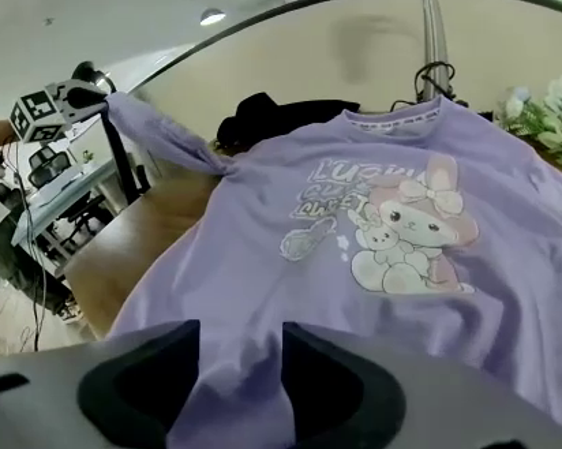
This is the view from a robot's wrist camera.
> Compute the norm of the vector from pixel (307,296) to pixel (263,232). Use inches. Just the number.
3.4
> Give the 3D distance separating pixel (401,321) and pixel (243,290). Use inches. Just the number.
4.8
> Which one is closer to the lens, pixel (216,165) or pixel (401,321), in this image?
pixel (401,321)
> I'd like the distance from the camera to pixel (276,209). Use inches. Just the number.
9.4
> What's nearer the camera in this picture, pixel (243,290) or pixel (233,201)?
pixel (243,290)
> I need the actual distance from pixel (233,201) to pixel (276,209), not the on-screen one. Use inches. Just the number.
2.4
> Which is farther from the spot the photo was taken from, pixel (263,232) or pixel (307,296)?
pixel (263,232)
